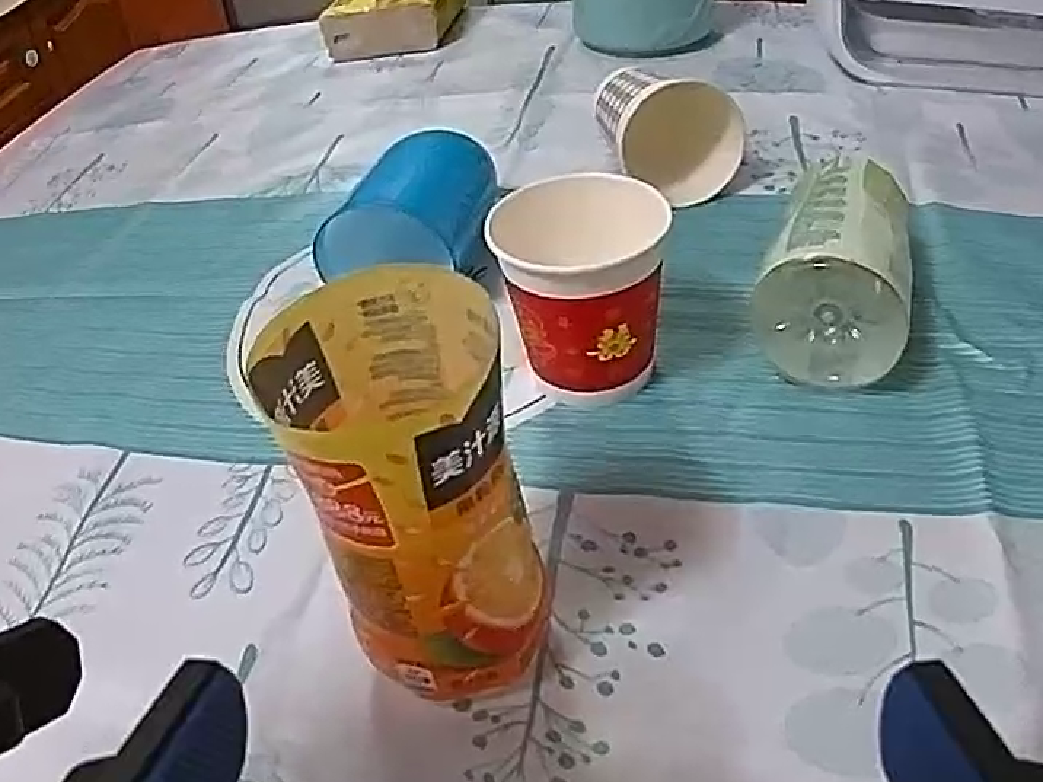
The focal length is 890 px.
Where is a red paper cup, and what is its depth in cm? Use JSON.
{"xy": [579, 245], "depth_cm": 33.5}
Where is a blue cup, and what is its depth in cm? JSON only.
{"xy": [426, 198], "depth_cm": 39.4}
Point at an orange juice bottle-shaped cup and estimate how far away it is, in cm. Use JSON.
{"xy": [378, 383], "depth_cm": 24.5}
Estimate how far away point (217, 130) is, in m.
0.630
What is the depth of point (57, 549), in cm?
33.2
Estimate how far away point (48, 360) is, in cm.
43.3
